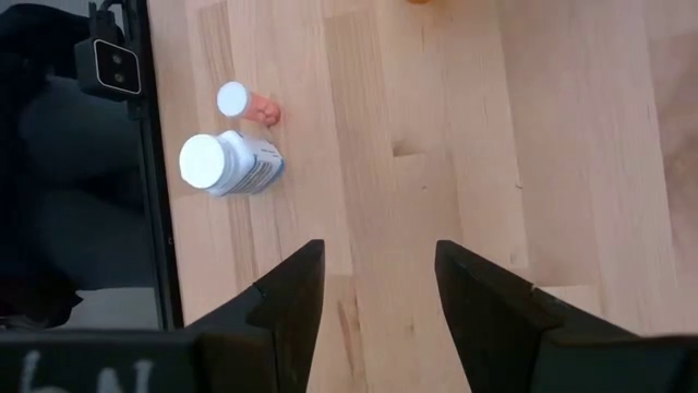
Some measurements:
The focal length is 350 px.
If this image loads line by line from the bottom up, which of the pink bottle at pixel column 245, row 104 or the blue label at pixel column 260, row 170 appears on screen first?
Answer: the blue label
Scanning this photo from bottom to top, which do you reach first, the blue label at pixel column 260, row 170 or the pink bottle at pixel column 245, row 104?
Answer: the blue label
